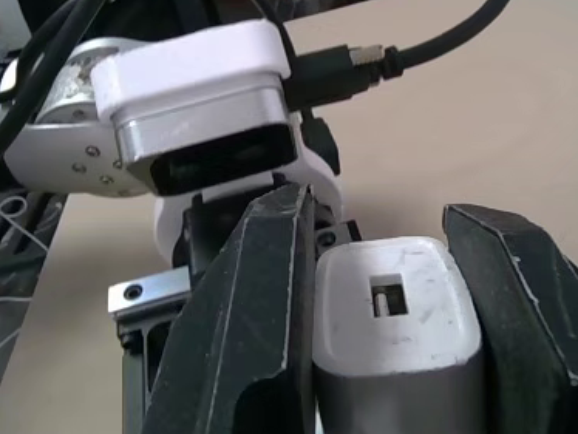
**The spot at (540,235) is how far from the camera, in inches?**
About 2.9 inches.

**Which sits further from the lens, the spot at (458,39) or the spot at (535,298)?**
The spot at (458,39).

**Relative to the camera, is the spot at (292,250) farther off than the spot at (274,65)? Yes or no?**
No.

